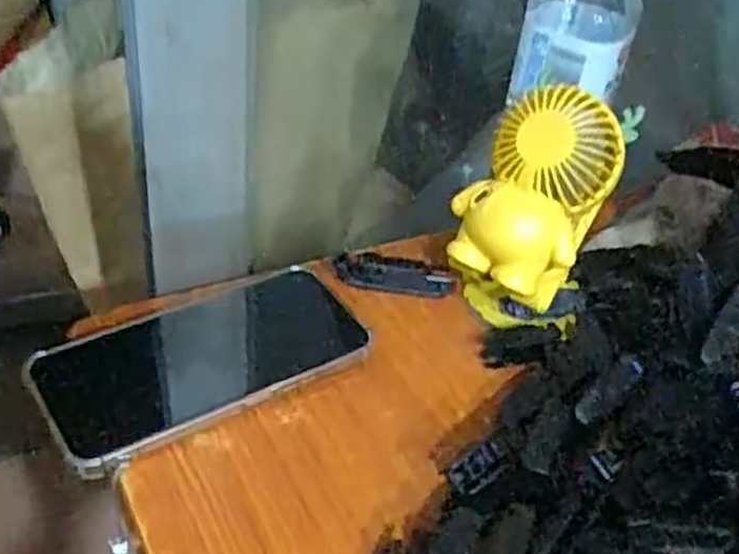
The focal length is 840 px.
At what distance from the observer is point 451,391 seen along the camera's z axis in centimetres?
45.7

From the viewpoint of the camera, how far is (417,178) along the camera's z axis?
1022 mm

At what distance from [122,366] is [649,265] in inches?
13.12

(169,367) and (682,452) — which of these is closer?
(682,452)

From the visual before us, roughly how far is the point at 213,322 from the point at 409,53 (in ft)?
1.445

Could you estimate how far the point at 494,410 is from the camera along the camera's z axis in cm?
43.5

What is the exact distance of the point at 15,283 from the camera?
1189 millimetres

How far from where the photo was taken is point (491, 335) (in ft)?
1.619

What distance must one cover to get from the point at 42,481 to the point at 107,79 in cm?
64.6

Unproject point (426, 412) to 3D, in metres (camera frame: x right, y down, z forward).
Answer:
(0.030, 0.072, 0.443)

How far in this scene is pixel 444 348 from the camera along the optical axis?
19.14 inches

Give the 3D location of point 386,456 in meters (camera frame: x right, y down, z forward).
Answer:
(0.008, 0.090, 0.418)

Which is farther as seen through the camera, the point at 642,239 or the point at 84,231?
the point at 84,231

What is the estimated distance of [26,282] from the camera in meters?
1.185

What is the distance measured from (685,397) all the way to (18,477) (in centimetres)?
95.1

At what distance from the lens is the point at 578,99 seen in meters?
0.414

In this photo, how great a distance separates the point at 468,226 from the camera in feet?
1.429

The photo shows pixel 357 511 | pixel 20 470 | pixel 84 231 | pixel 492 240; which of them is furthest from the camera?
pixel 20 470

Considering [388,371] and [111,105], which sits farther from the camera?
[111,105]

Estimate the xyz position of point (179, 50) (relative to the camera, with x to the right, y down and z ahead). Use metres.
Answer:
(-0.151, -0.180, 0.669)

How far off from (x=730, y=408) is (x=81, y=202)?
1.644ft

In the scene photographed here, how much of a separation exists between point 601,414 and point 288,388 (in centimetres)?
15.8

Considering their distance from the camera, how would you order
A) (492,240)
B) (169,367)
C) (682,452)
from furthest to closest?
(169,367) → (492,240) → (682,452)
